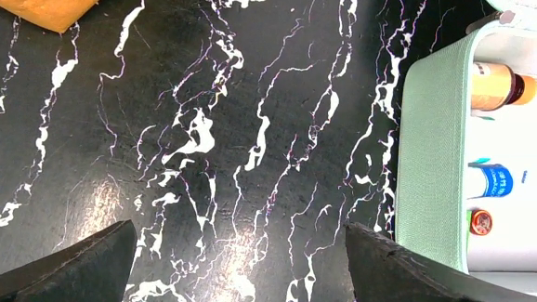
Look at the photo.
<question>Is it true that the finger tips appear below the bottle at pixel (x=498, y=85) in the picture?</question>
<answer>Yes.</answer>
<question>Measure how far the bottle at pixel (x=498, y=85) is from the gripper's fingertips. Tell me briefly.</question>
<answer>The bottle at pixel (x=498, y=85) lies roughly 0.309 m from the fingertips.</answer>
